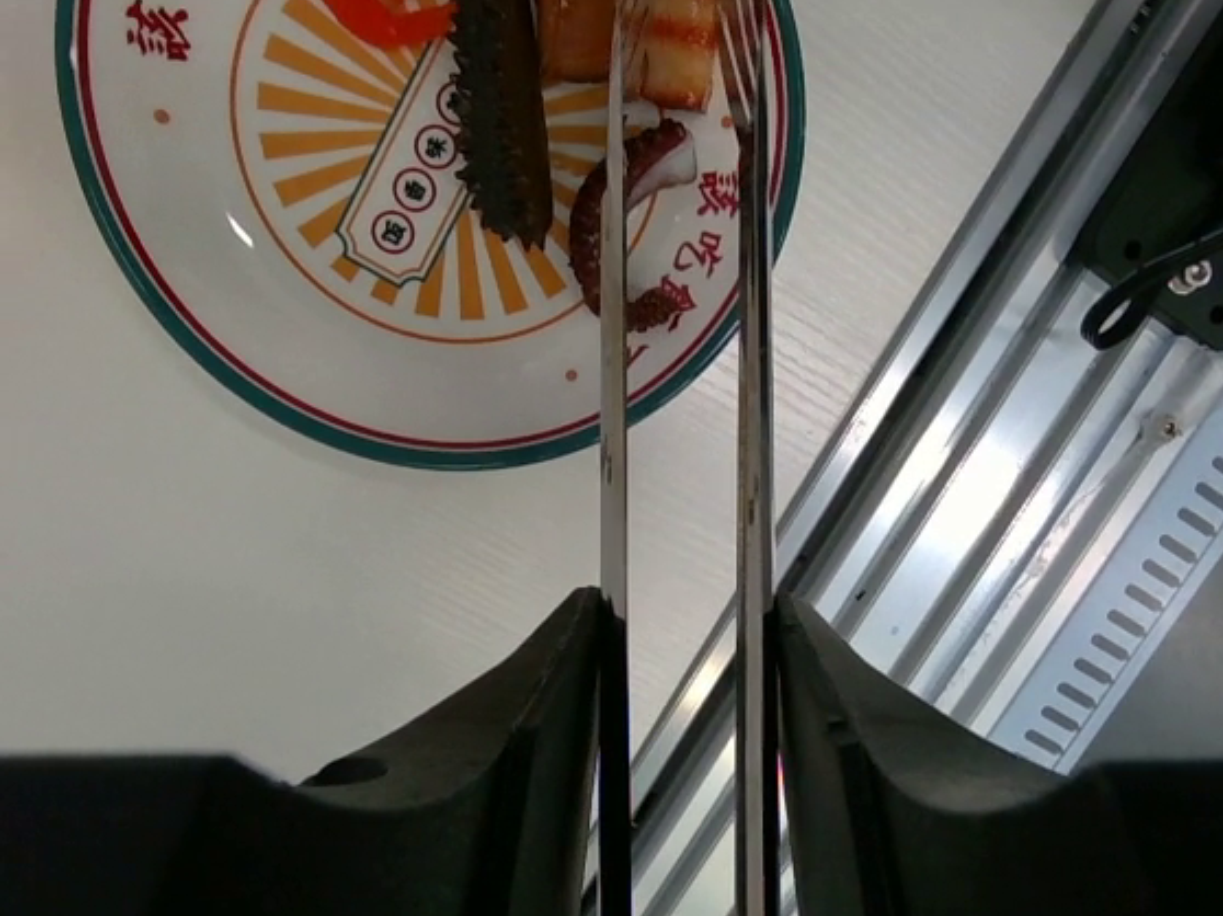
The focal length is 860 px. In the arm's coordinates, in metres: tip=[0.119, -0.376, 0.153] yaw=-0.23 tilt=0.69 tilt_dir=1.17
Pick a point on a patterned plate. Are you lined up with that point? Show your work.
Patterned plate: at (266, 161)
Where the gripper would land, going straight down: (638, 481)
Gap right in the image ≈ -0.109 m
Gap up in the image ≈ 0.096 m
Image right, in the arm's axes = (cos(yaw), sin(yaw)) = (cos(-0.23), sin(-0.23)) = (0.974, -0.228)
Image up, in the arm's axes = (-sin(yaw), cos(yaw)) = (0.228, 0.974)
Move = gap right × image right + gap up × image up = -0.109 × (0.974, -0.228) + 0.096 × (0.228, 0.974) = (-0.084, 0.118) m
New position = tip + move = (0.119, -0.376) + (-0.084, 0.118) = (0.035, -0.258) m
Distance to move = √((-0.084)² + 0.118²) = 0.145 m
Lined up (within 0.02 m)? 0.145 ≥ 0.02, so no
